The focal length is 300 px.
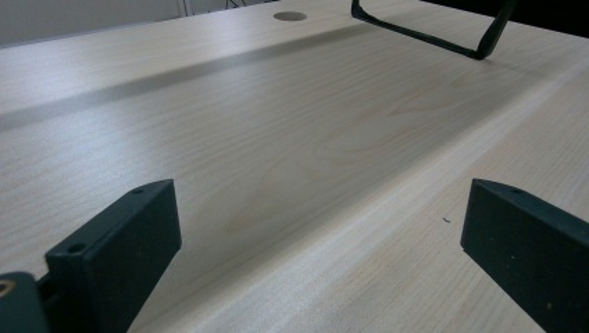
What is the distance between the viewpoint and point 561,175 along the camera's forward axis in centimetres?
19.6

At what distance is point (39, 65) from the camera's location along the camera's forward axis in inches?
11.59

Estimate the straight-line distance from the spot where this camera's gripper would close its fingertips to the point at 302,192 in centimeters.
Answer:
6.6

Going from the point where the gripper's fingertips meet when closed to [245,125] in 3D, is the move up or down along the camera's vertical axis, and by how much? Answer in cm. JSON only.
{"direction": "up", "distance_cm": 3.9}

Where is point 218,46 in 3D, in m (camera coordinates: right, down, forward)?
(-0.088, -0.139, 0.347)

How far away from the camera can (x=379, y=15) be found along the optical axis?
0.46 meters

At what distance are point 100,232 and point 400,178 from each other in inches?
6.53

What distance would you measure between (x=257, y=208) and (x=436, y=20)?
452 millimetres

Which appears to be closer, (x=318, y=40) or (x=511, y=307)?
(x=511, y=307)

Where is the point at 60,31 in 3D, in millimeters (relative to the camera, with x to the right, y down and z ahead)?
(-1008, -585, 1288)

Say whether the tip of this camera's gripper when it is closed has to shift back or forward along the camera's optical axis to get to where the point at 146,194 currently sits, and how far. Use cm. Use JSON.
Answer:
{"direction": "back", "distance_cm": 3.0}

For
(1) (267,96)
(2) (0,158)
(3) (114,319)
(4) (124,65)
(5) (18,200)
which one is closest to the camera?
(3) (114,319)

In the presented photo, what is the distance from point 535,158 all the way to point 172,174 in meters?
0.24

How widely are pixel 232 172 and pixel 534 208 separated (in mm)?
152

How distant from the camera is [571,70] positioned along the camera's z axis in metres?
0.33

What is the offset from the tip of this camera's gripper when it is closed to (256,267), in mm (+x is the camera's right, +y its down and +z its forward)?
(-28, 40, 27)

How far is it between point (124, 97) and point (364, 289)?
0.788ft

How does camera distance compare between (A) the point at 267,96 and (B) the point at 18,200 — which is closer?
(B) the point at 18,200

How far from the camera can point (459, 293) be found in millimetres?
134

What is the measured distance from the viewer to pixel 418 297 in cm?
13.2

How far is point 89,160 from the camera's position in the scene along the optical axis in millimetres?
194

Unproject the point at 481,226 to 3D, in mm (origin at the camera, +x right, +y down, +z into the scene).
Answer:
(52, 17, 83)

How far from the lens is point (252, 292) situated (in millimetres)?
132

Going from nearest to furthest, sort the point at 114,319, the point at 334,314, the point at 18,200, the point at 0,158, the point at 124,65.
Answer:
the point at 114,319, the point at 334,314, the point at 18,200, the point at 0,158, the point at 124,65

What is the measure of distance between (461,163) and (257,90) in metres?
0.17

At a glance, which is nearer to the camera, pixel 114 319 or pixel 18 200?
pixel 114 319

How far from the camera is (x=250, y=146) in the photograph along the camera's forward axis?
0.21m
